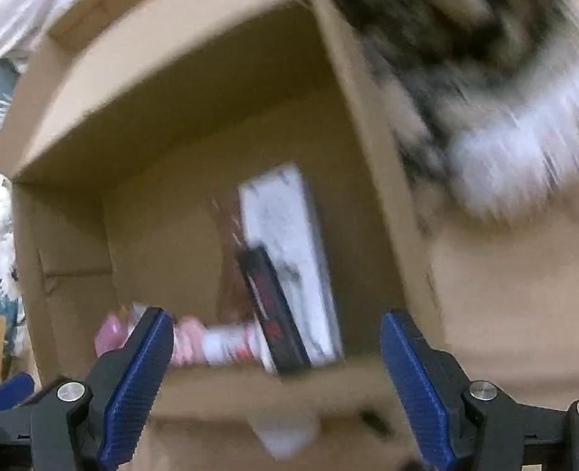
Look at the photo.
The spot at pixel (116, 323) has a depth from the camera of 28cm.
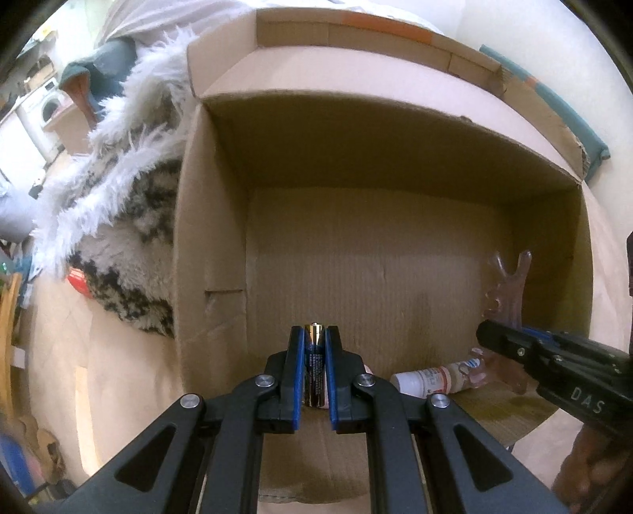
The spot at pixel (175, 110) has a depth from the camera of 12cm.
